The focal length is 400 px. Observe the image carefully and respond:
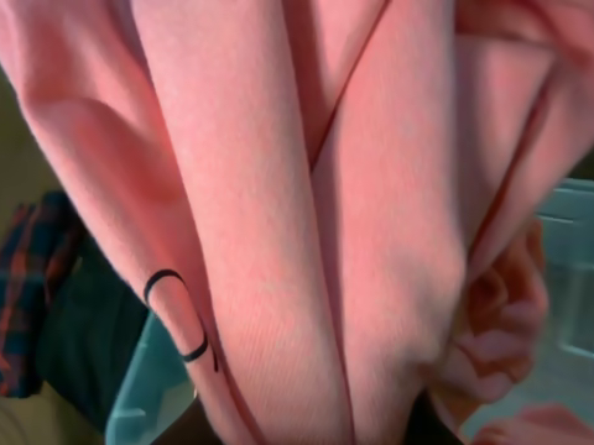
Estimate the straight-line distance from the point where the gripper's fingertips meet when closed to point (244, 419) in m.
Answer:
0.037

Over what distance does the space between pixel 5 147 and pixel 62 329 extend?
19.60 inches

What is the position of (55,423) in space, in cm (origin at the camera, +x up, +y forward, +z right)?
(-26.7, 54.2, -32.1)

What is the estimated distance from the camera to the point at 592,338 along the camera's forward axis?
0.299m

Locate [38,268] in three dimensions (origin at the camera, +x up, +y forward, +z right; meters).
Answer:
(-0.067, 0.586, -0.370)

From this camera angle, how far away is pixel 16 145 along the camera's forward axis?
827 mm

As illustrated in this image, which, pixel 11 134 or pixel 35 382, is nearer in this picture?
pixel 35 382

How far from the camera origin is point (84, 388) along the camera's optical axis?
482 millimetres

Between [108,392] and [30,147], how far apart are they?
0.597 m

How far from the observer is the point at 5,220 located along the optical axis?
0.785 metres

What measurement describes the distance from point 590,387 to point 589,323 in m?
0.047

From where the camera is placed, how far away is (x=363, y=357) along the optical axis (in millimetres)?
67

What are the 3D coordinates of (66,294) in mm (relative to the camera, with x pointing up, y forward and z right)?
(-96, 542, -306)

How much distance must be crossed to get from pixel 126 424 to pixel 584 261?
1.301ft

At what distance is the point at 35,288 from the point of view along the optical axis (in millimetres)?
578

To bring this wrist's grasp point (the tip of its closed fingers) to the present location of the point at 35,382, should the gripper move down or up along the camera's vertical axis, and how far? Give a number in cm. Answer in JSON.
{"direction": "down", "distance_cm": 18.6}

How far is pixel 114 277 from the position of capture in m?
0.511

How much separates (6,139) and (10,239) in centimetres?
28.4

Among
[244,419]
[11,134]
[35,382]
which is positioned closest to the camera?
[244,419]

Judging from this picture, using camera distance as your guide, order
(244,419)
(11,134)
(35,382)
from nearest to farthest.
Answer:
(244,419) → (35,382) → (11,134)

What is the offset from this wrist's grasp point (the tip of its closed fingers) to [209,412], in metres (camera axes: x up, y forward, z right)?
(0.006, -0.034, -0.016)

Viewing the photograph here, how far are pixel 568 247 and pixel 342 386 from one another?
1.110 ft

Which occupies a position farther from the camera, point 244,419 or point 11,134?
point 11,134

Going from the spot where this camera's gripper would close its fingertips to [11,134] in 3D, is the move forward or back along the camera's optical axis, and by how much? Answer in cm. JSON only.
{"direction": "forward", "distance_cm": 72.0}

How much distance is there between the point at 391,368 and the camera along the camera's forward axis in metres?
0.066

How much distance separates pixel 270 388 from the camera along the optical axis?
0.067m
